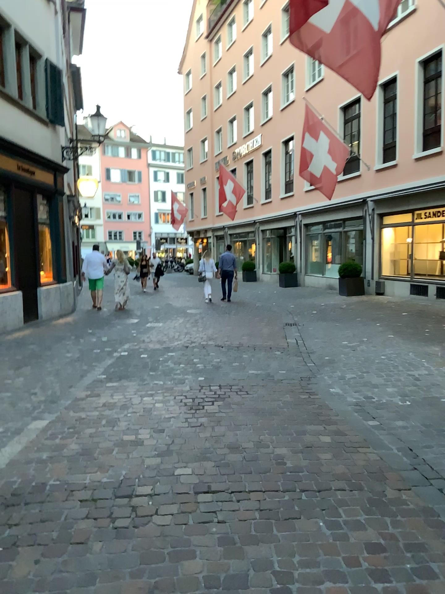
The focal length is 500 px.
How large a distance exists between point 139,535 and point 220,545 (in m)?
0.41

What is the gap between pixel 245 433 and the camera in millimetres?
3779

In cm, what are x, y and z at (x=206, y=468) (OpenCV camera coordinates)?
(-10, 114, 316)

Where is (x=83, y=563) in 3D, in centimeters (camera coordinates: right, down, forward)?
(-62, 122, 221)

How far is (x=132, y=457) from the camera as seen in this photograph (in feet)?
11.1

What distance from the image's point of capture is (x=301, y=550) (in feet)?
7.43

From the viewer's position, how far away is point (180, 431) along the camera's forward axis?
151 inches

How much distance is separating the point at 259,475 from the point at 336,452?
665 mm

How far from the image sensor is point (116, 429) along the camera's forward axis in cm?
391

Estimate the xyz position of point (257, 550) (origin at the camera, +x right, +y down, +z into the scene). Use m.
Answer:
(0.16, 1.19, 2.26)

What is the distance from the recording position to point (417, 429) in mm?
3848

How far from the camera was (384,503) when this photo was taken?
2.70 meters

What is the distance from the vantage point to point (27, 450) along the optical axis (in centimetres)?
357

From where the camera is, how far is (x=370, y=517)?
2.55 meters
